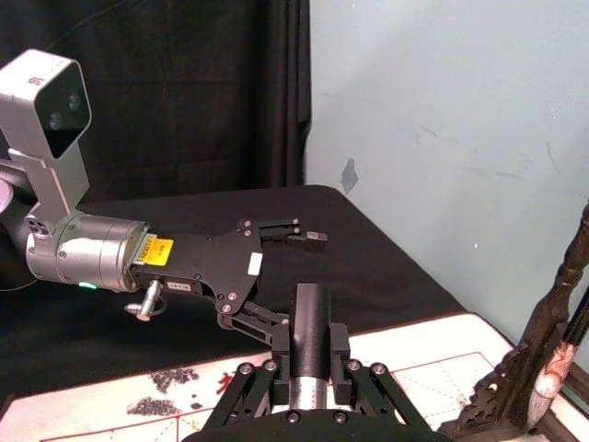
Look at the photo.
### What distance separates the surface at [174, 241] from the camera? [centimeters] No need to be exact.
29 centimetres

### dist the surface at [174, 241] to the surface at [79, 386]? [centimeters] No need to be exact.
17 centimetres

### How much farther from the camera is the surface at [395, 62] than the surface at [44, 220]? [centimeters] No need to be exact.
27 centimetres

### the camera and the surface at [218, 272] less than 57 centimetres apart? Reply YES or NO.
YES

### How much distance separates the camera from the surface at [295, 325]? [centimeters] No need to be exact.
15 centimetres

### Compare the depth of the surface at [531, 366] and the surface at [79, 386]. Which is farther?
the surface at [79, 386]

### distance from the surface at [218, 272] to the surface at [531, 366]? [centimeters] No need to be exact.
22 centimetres

